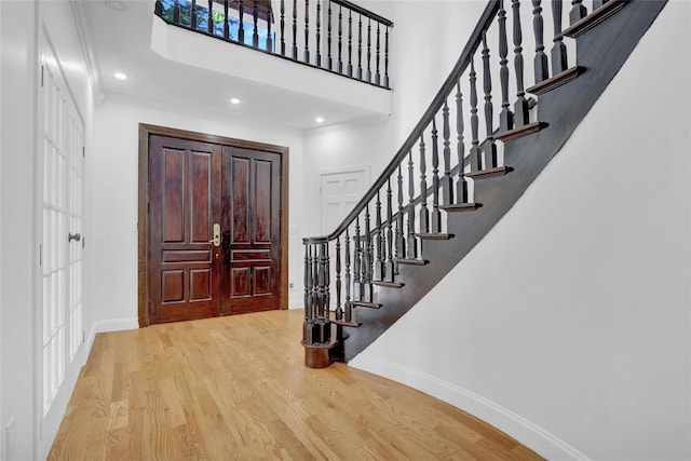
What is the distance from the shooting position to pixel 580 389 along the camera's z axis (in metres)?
1.44

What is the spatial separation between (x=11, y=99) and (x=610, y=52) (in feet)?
7.04

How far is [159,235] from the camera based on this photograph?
376cm

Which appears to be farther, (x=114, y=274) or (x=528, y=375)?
(x=114, y=274)

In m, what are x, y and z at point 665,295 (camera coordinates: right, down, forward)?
(1.10, 0.22, 1.17)

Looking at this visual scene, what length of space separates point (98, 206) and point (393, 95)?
138 inches

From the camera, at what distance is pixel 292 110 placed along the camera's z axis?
3.94 meters

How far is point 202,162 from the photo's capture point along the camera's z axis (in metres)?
4.03

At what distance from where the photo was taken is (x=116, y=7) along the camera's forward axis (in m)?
2.23

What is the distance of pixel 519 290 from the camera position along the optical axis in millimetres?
1671

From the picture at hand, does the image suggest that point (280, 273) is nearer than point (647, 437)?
No

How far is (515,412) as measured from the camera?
1.71m

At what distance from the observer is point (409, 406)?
2.04 m

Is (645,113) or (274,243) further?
(274,243)

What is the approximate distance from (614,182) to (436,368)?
55.6 inches

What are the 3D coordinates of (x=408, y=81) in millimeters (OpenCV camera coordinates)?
(757, -1786, 4078)

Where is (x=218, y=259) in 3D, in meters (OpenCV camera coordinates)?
(-1.54, 0.35, 4.12)

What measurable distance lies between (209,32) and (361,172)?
2.26 metres

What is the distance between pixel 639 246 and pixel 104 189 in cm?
427

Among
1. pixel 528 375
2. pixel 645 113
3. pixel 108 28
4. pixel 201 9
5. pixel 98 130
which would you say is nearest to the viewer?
pixel 645 113

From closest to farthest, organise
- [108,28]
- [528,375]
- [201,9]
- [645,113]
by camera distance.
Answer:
[645,113] < [528,375] < [108,28] < [201,9]

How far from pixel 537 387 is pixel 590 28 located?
1591mm

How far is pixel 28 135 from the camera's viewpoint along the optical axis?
125cm
